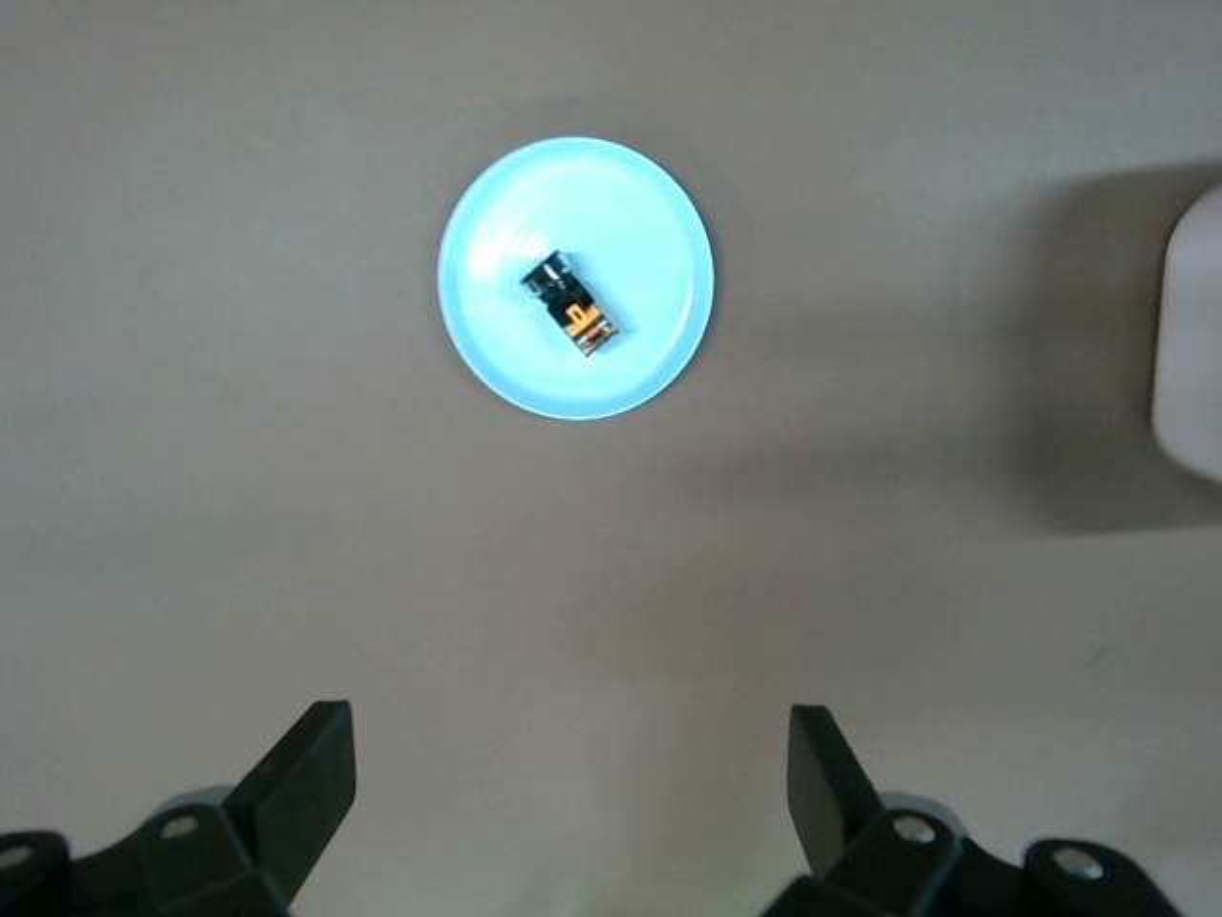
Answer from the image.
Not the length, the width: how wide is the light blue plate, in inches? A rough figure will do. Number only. 7
